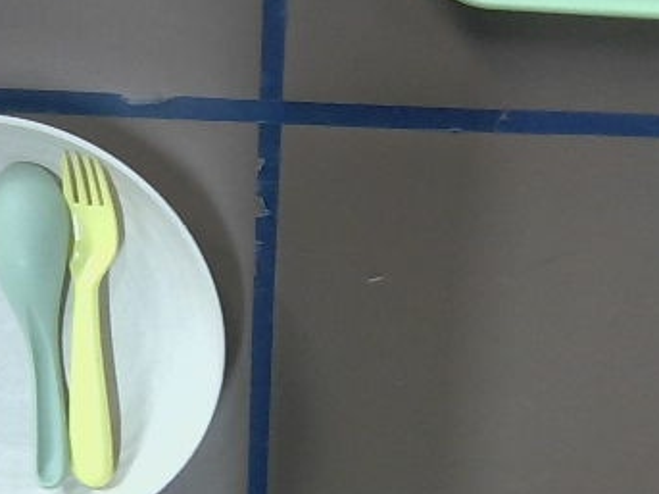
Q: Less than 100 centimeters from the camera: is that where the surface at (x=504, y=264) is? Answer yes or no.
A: Yes.
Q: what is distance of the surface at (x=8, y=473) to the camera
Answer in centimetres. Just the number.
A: 42.4
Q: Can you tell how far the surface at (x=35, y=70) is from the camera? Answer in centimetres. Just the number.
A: 38.3
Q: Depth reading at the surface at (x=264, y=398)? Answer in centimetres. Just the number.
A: 43.1
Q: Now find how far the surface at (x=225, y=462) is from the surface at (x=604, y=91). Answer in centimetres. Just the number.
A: 24.5
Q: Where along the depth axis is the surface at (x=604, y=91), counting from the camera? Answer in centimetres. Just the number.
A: 40.0
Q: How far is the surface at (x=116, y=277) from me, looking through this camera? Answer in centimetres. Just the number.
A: 40.8
